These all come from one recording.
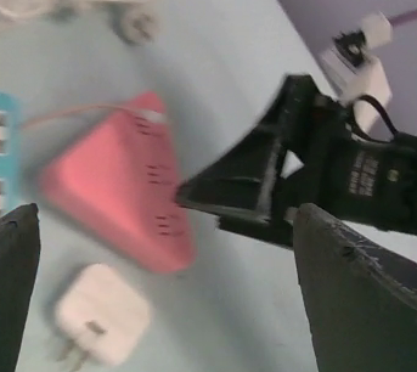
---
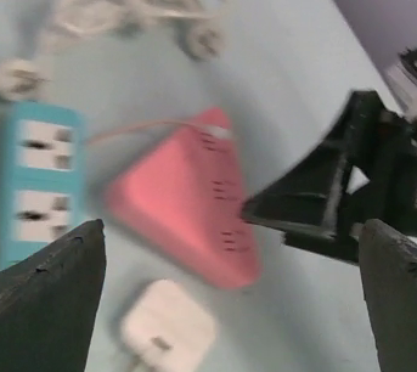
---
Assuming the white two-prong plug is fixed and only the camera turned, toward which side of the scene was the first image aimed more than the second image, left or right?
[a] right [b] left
[a]
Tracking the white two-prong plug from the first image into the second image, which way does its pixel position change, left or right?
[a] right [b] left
[a]
